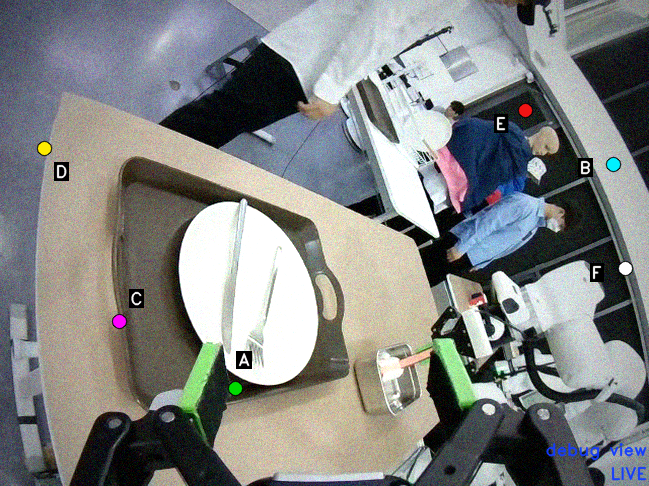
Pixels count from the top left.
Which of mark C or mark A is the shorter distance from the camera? That would be mark C.
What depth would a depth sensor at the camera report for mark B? Mark B sits about 332.7 cm away.
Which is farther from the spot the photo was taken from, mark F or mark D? Probably mark F.
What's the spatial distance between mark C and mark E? It comes to 513.3 cm.
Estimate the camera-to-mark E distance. It's 413.3 cm away.
